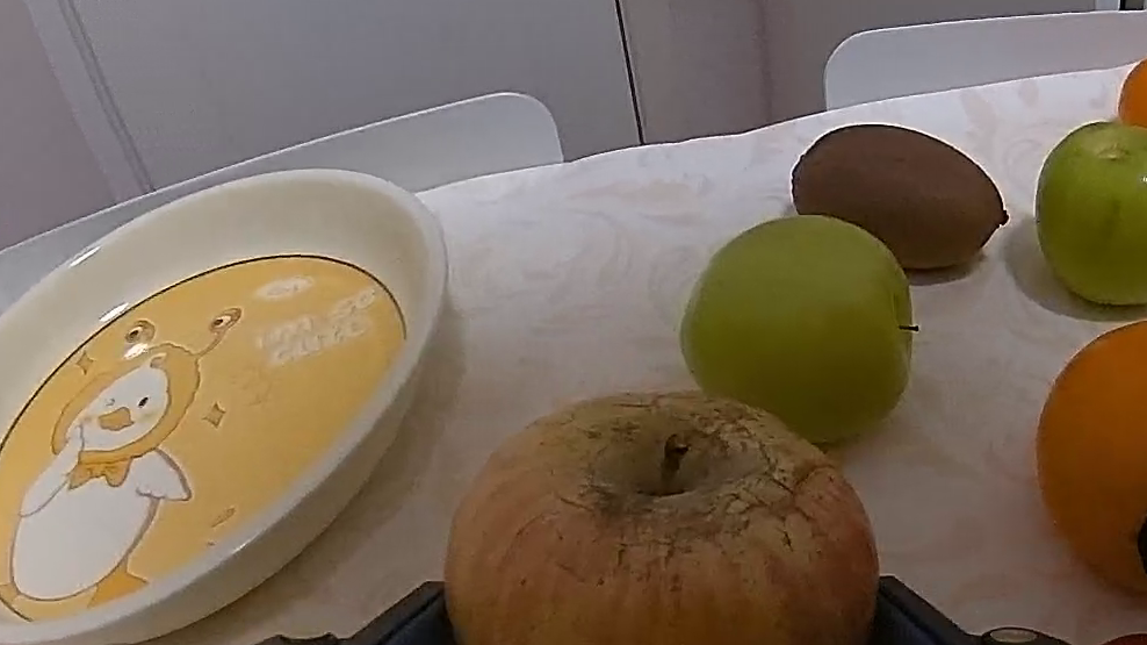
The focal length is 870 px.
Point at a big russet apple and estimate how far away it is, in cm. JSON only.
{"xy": [662, 585], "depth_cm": 11.4}
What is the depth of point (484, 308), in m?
0.269
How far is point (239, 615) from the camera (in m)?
0.194
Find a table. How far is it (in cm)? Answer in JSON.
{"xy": [557, 248], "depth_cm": 28.7}
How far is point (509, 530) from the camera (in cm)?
12.5
